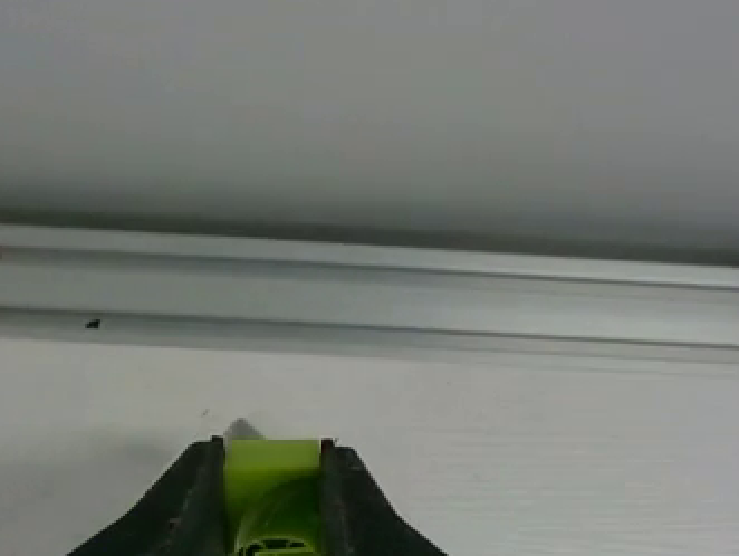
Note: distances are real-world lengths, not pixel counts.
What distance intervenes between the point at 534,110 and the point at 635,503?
16.9cm

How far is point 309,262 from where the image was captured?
41.4 cm

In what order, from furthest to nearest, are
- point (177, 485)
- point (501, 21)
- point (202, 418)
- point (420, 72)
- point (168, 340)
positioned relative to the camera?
point (168, 340)
point (202, 418)
point (420, 72)
point (501, 21)
point (177, 485)

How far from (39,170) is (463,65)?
0.20 metres

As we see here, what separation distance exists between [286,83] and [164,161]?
8.0 centimetres

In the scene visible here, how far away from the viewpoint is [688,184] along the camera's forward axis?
0.40 metres

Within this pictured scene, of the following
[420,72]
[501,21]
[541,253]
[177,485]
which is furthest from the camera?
[541,253]

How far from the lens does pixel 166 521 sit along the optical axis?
10.5cm

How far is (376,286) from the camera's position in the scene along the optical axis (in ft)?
1.36

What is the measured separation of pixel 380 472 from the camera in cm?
36.3

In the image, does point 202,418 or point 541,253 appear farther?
point 541,253

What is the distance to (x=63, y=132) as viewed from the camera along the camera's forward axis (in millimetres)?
363

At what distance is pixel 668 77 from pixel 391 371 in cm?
15.8

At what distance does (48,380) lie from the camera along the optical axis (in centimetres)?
36.0

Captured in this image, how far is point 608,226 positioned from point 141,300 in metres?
0.23

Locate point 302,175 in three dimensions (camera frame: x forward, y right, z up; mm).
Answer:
(391, -30, 45)

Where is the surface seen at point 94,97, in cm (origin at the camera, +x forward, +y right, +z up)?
(34.0, -10.7, 7.0)

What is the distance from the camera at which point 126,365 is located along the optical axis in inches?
14.44

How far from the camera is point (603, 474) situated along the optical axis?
1.230ft

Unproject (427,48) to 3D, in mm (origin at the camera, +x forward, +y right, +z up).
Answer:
(313, 20, 79)

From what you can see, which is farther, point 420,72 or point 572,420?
point 572,420

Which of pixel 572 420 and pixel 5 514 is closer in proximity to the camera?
pixel 5 514

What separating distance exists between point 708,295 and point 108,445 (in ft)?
0.95
